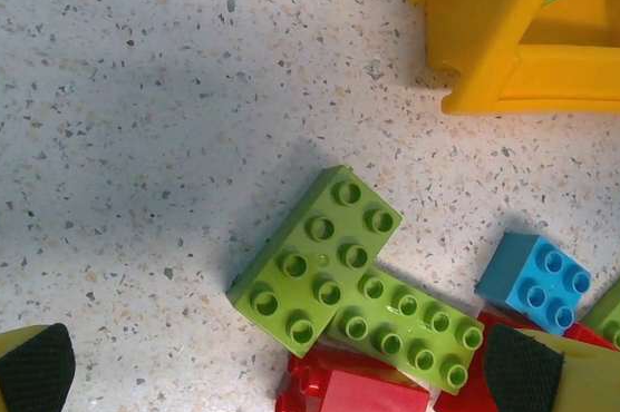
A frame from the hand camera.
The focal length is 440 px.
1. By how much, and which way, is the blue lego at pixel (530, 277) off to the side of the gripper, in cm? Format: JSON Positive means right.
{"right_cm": 10.1}
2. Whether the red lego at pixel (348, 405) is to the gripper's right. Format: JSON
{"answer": true}
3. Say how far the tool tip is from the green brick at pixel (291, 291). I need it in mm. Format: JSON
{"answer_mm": 58}
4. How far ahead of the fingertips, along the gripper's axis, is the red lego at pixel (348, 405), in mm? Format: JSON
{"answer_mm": 26}
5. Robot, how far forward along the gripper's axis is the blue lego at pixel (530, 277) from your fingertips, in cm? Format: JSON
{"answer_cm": 7.3}
